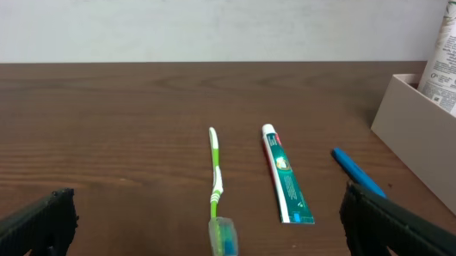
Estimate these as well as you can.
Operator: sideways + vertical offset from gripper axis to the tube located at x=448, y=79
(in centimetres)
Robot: Go 28.5 cm to the right and 4.5 cm down.
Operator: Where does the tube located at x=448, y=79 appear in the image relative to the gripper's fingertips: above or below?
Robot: In the image, the tube located at x=448, y=79 is above the gripper's fingertips.
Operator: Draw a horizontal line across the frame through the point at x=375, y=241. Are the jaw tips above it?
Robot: Yes.
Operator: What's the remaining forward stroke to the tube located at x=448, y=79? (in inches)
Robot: 9.0 in forward.
